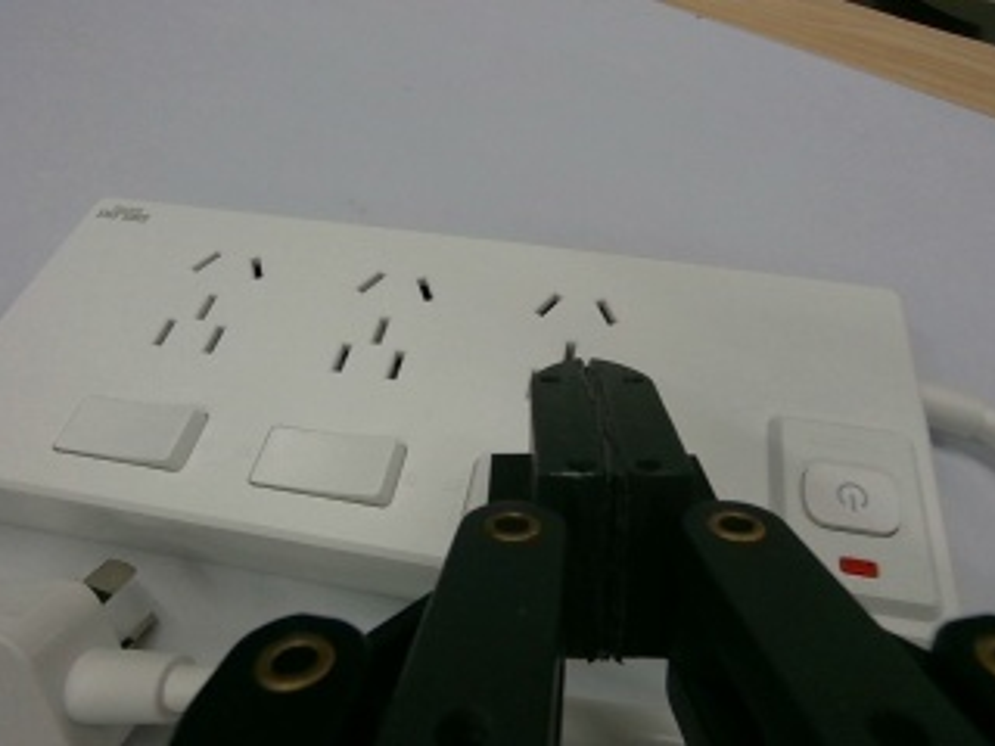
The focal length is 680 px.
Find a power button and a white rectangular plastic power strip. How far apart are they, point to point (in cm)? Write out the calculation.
Power button: at (850, 495), depth ≈ 12.8 cm
White rectangular plastic power strip: at (237, 396), depth ≈ 14.6 cm
Difference in the image plane ≈ 12.5 cm
Depth difference = 14.6 - 12.8 = 1.8 cm
Total distance = √(difference in the image plane² + depth difference²) = √(12.5² + 1.8²) = 12.6 cm
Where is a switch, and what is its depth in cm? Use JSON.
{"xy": [141, 433], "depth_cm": 14.0}
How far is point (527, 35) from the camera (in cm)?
27.8
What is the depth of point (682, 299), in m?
0.160
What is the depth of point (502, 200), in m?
0.219
